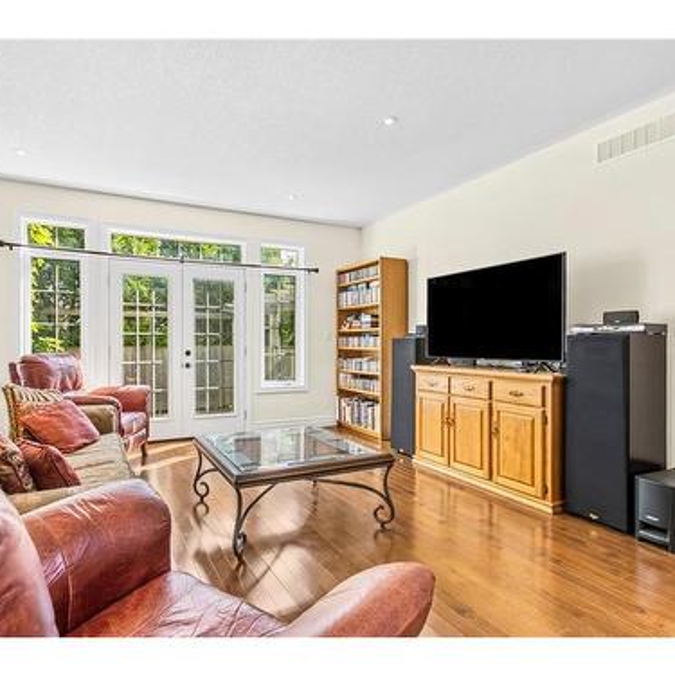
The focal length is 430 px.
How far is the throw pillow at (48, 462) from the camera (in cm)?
163.5
